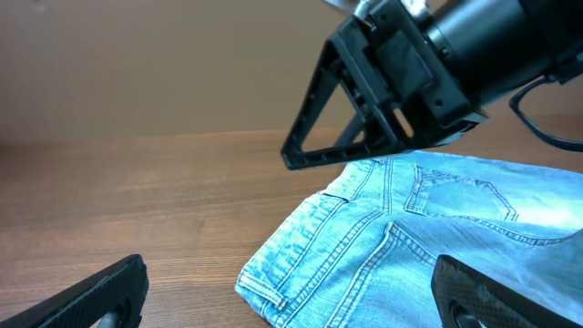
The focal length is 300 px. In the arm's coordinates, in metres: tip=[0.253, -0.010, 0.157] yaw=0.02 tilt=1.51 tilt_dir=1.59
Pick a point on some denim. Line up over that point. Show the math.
Denim: at (420, 205)
Going straight down, the gripper lands: below the image
Gap right in the image: about 0.166 m
Gap up in the image: about 0.243 m
Image right, in the arm's axes = (cos(yaw), sin(yaw)) = (cos(0.02), sin(0.02)) = (1.000, 0.020)
Image up, in the arm's axes = (-sin(yaw), cos(yaw)) = (-0.020, 1.000)
Move = gap right * image right + gap up * image up = 0.166 * (1.000, 0.020) + 0.243 * (-0.020, 1.000) = (0.161, 0.246) m
New position = tip + move = (0.253, -0.010) + (0.161, 0.246) = (0.414, 0.236) m
Length of the move = sqrt(0.161^2 + 0.246^2) = 0.294 m
Lined up before moving (within 0.02 m)? 0.294 >= 0.02, so no
